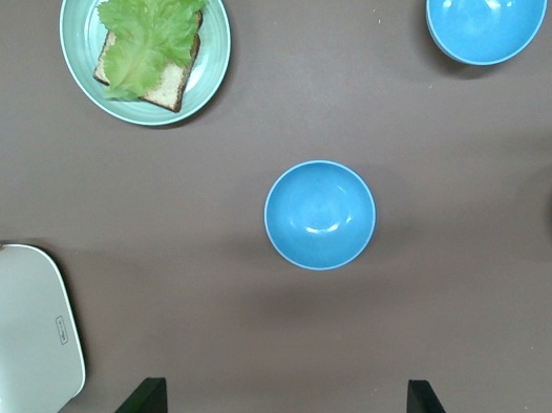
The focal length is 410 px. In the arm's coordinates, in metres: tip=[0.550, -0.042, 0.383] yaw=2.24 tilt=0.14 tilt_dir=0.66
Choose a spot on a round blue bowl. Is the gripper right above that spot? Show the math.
Round blue bowl: pixel (319, 204)
Where the gripper would land: (306, 217)
Offset right in the image: about 0.017 m
Offset up in the image: about 0.016 m
Image right, in the arm's axes = (cos(yaw), sin(yaw)) = (cos(2.24), sin(2.24)) = (-0.620, 0.784)
Image up, in the arm's axes = (-sin(yaw), cos(yaw)) = (-0.784, -0.620)
Move = offset right * image right + offset up * image up = 0.017 * (-0.620, 0.784) + 0.016 * (-0.784, -0.620) = (-0.023, 0.003) m
Target = tip + move = (0.550, -0.042) + (-0.023, 0.003) = (0.527, -0.039) m
Length of the move = sqrt((-0.023)^2 + 0.003^2) = 0.023 m
Lined up (within 0.02 m)? 0.023 >= 0.02, so no
